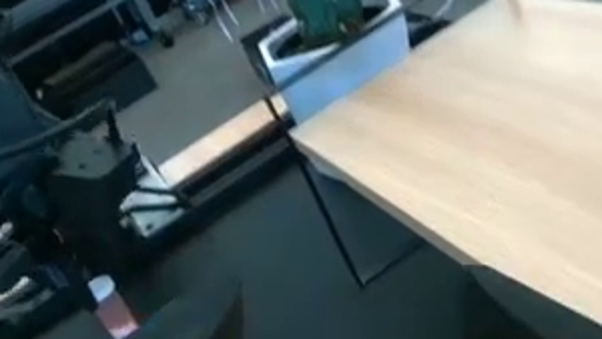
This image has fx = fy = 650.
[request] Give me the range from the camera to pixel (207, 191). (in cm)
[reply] approx. 70.7 centimeters
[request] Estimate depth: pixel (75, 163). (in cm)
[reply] approx. 44.3 centimeters
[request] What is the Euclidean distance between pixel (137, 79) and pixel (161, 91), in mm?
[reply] approx. 217 millimeters
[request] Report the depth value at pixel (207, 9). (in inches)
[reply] approx. 170.2 inches
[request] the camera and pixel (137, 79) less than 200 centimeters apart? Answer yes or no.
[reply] no
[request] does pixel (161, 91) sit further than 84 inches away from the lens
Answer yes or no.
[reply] yes
